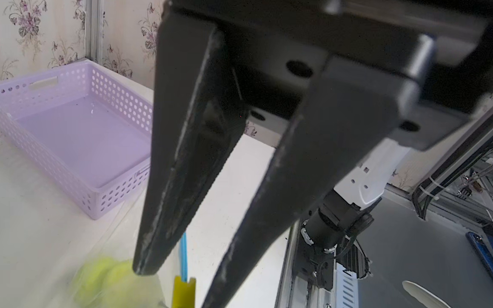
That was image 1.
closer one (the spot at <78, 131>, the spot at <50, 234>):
The spot at <50, 234>.
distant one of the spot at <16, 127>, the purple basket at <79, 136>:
The purple basket at <79, 136>.
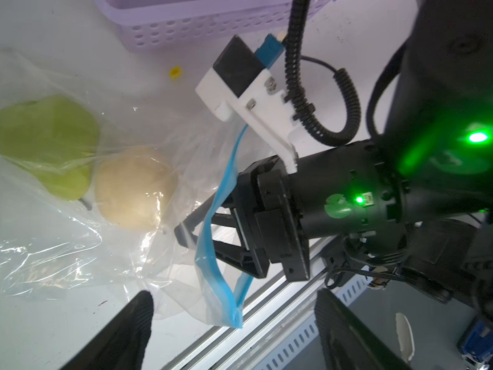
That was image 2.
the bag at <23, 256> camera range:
202 millimetres.
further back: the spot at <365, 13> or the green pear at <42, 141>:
The spot at <365, 13>.
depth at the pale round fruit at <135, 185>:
191 millimetres.
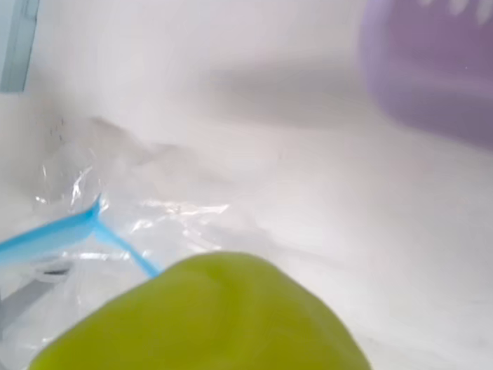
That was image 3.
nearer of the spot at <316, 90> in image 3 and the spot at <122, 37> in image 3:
The spot at <316, 90> in image 3.
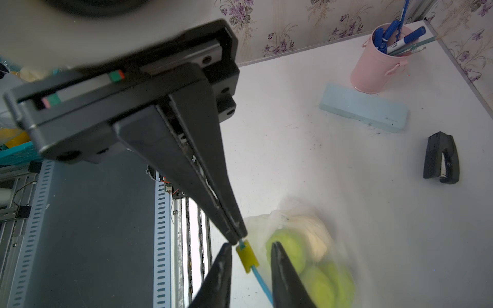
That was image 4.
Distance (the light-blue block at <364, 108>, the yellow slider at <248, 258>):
472 millimetres.
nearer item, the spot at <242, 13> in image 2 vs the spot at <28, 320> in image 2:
The spot at <242, 13> in image 2.
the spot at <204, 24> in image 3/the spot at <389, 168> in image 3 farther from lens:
The spot at <204, 24> in image 3.
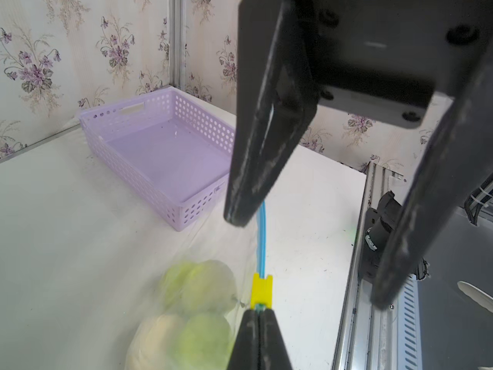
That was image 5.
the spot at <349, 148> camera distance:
819 millimetres.
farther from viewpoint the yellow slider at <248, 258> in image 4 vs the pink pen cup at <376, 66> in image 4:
The pink pen cup.
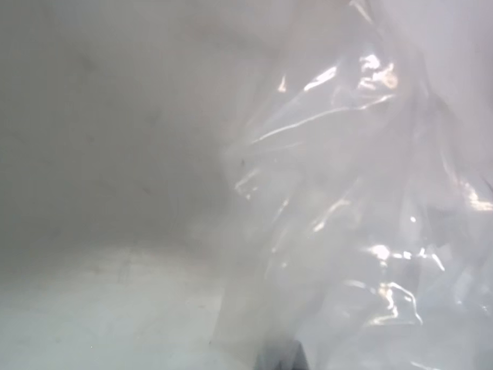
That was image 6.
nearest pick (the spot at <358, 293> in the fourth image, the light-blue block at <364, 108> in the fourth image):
The spot at <358, 293> in the fourth image.
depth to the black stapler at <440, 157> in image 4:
371 millimetres.
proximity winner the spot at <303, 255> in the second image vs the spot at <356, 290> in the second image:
The spot at <303, 255> in the second image.
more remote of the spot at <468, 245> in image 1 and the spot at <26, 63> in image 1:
The spot at <468, 245> in image 1.
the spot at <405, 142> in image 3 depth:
193 millimetres.
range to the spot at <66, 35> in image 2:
195 millimetres.
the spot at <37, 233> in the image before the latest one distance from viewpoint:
455 millimetres.
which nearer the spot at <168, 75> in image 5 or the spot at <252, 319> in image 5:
The spot at <252, 319> in image 5.
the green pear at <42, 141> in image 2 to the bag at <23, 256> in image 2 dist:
132 millimetres.
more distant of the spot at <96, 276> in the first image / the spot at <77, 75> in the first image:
The spot at <77, 75> in the first image.
